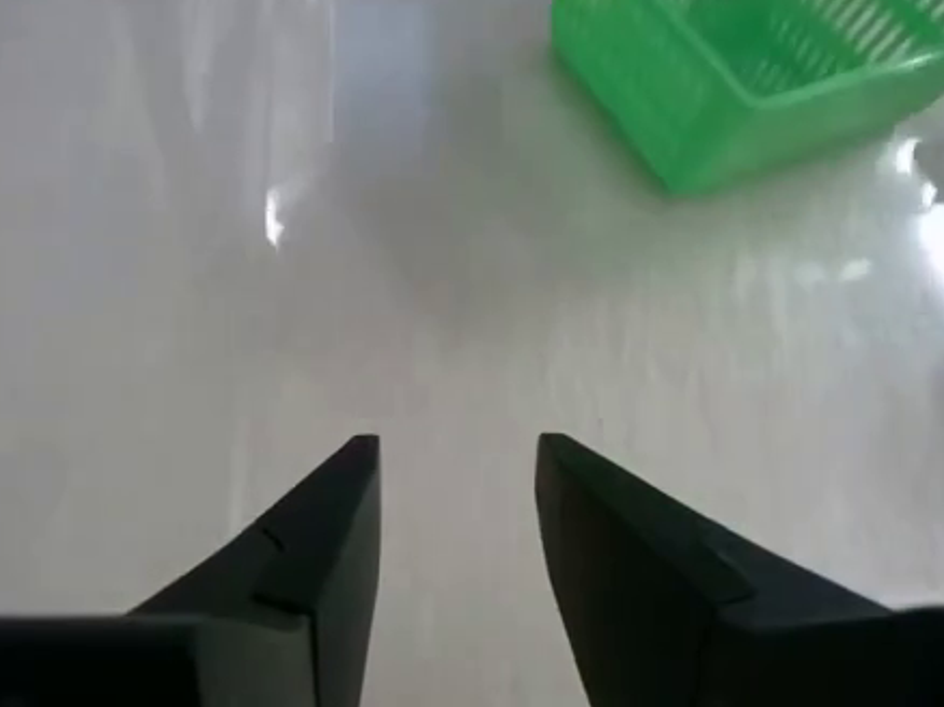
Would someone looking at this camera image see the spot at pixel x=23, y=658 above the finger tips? no
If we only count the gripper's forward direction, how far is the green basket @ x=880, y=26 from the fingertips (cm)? 20.8
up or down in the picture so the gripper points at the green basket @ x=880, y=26 up
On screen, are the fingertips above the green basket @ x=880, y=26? no
